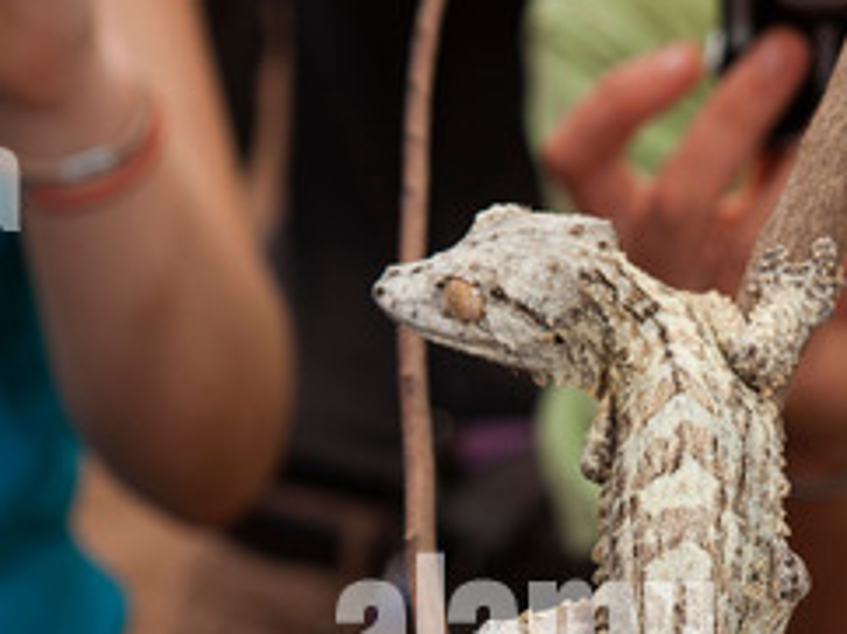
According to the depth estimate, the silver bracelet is 1.118 m from the camera.
